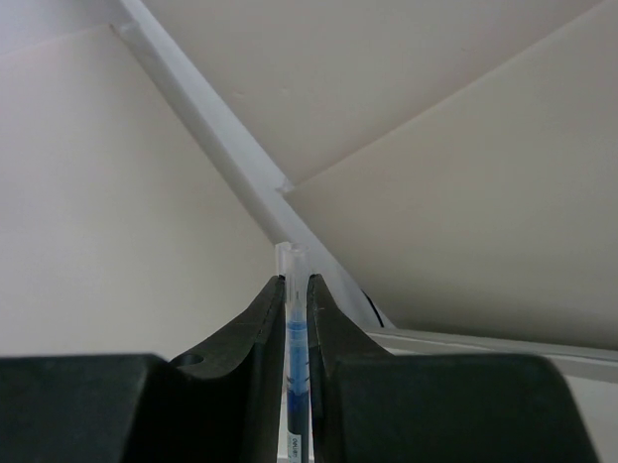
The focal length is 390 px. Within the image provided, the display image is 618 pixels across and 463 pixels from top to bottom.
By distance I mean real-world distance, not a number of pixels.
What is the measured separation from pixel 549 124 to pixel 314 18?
0.737ft

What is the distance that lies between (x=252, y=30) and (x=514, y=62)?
279mm

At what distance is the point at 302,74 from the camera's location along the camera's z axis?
0.423 meters

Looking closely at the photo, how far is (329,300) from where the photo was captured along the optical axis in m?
0.115

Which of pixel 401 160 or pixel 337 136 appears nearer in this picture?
pixel 401 160

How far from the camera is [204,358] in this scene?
2.90 inches

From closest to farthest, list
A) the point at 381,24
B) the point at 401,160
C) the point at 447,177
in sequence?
the point at 381,24, the point at 447,177, the point at 401,160

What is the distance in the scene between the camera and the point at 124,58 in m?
0.509

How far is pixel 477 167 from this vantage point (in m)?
0.340

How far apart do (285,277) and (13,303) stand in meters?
0.400

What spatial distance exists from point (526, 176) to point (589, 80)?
0.088 meters

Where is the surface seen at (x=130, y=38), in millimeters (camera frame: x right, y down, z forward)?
(-244, -264, 534)

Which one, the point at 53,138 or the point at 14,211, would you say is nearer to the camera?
the point at 14,211

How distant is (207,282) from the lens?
1.734ft

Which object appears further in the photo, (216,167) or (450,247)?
(216,167)

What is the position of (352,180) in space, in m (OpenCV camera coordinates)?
(0.052, -0.061, 0.472)

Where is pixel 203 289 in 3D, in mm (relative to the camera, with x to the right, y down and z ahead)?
(-140, 78, 523)

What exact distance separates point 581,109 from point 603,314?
0.212m

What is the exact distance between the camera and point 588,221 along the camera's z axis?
30.7 cm

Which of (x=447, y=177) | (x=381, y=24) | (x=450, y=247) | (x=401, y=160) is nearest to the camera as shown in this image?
(x=381, y=24)

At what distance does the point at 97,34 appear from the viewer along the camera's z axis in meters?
0.495

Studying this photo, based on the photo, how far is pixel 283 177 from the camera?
0.597 meters

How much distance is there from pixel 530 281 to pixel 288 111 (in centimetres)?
32.9
